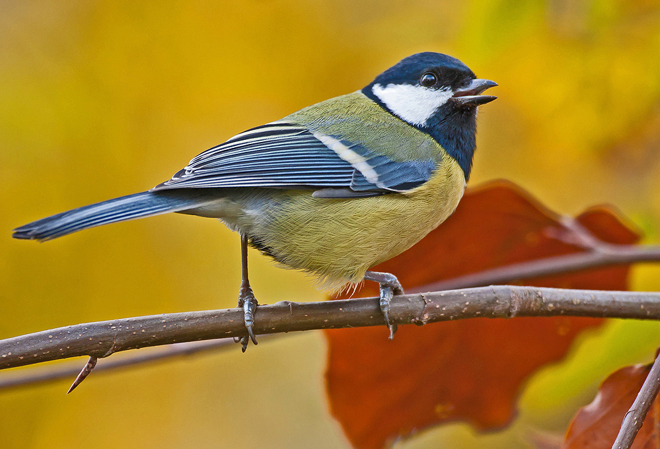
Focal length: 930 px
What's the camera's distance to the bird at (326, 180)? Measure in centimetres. about 25 centimetres
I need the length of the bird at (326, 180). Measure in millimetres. about 138 millimetres
